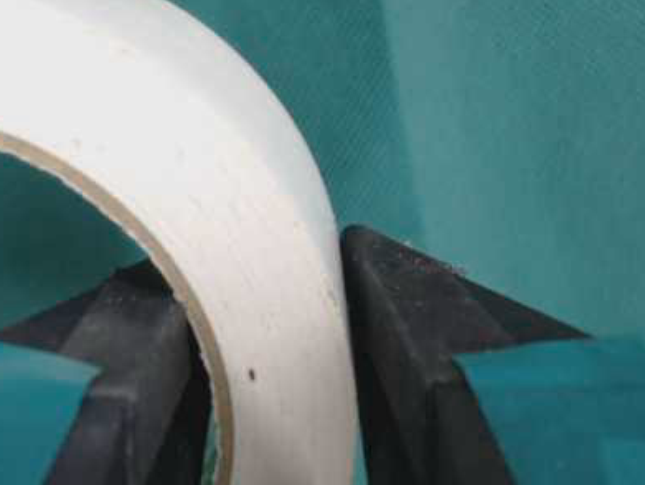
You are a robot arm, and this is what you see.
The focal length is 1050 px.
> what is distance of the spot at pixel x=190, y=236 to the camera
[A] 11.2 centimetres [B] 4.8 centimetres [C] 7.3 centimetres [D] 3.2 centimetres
A
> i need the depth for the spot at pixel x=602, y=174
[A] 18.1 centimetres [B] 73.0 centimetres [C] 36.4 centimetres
A
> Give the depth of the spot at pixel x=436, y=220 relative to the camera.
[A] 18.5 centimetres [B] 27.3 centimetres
A
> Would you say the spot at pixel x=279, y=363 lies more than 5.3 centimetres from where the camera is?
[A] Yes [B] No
A
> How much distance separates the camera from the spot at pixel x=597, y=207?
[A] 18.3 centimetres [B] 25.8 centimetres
A
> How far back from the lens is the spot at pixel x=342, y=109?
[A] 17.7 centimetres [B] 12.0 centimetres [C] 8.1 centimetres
A
